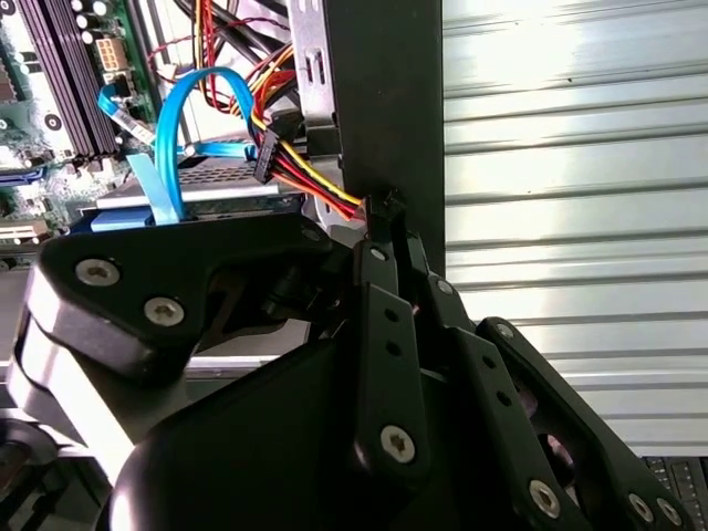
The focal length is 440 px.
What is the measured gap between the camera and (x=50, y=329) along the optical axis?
0.069 metres

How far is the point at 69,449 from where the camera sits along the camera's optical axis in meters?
0.528

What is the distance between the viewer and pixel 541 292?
0.373 meters

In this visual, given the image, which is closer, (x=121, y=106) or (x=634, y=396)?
(x=121, y=106)

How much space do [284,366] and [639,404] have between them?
0.465 meters

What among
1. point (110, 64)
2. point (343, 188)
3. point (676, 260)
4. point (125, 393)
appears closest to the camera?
point (125, 393)

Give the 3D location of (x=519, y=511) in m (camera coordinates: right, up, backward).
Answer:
(0.024, -0.036, -0.064)

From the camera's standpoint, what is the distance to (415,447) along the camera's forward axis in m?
0.066

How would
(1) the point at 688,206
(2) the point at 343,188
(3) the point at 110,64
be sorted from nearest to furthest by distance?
1. (2) the point at 343,188
2. (3) the point at 110,64
3. (1) the point at 688,206

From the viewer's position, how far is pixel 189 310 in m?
0.074

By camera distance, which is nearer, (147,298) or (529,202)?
(147,298)

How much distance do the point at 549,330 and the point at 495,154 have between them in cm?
17.3

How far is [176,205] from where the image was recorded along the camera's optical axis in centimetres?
15.1

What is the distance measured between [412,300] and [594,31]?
0.856ft

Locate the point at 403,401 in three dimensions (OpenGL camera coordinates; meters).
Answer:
(0.008, -0.023, -0.073)

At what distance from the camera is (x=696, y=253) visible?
0.344 metres

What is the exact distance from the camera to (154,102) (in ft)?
1.025

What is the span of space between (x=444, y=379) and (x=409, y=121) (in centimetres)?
9.0

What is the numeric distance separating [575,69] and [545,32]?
0.105ft

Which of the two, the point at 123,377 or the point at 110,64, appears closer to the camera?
the point at 123,377

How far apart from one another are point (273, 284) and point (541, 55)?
272 mm

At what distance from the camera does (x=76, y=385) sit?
0.069m

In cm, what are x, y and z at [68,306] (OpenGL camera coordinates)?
(-4.3, -0.7, -6.6)
